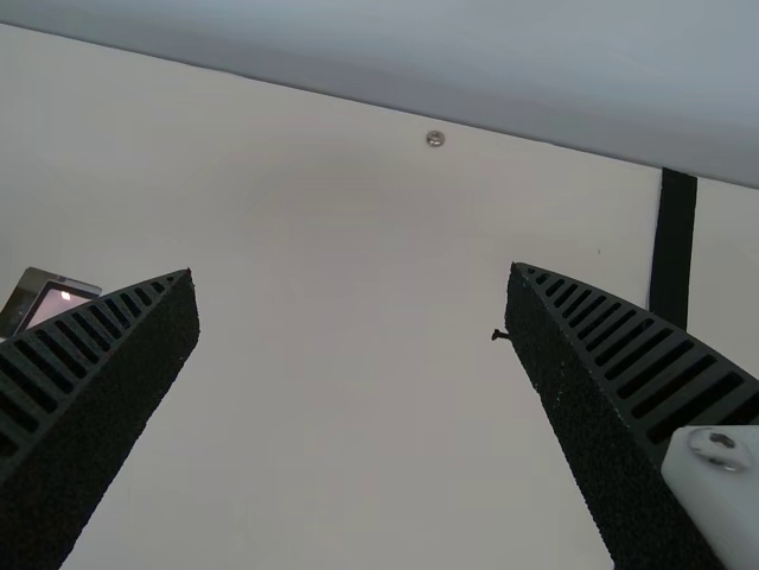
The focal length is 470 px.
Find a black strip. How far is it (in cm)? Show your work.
Pixel: (673, 246)
Opposite edges: (653, 247), (690, 249)
Size in pixels = sqrt((690 - 653)**2 + (249 - 247)**2) = 37 px
True size ~ 2.5 cm
Depth = focal length * true size / size in pixels = 470 * 2.5 / 37 = 31.8 cm
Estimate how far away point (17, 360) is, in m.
0.079
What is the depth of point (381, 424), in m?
0.286
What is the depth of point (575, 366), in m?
0.087
